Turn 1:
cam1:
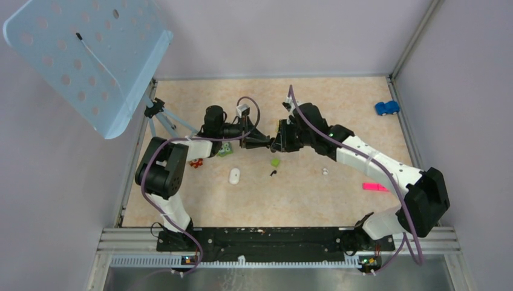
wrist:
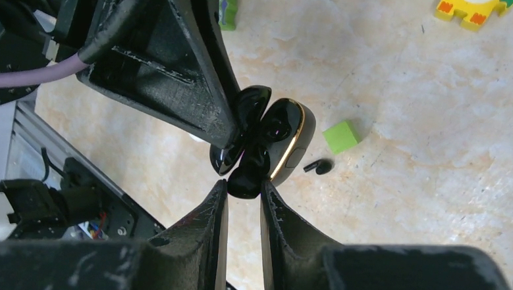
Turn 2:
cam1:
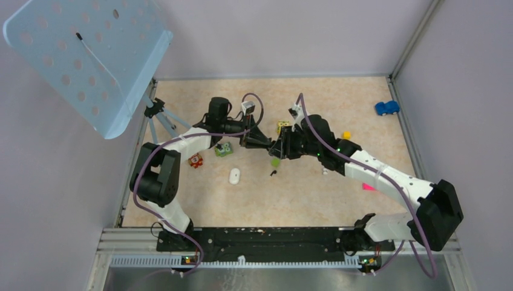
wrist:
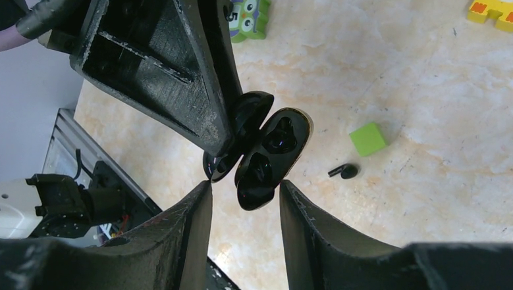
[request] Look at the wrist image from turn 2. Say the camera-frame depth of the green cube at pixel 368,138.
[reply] 26.3 cm
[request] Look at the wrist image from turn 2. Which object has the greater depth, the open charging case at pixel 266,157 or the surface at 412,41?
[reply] the surface at 412,41
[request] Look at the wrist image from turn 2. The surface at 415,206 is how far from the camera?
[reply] 26.3 cm
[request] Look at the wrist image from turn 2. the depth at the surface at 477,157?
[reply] 23.9 cm
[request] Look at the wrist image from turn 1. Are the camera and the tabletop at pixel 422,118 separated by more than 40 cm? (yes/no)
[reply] no
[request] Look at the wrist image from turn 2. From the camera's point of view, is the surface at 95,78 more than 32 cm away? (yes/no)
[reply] no
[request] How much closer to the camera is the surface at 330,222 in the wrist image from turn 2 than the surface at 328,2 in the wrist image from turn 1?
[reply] 19.6 cm
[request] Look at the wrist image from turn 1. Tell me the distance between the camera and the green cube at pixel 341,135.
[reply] 26.8 cm
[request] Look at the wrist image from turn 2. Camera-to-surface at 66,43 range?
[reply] 13.1 cm
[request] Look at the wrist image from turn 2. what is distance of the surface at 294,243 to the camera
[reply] 9.7 cm
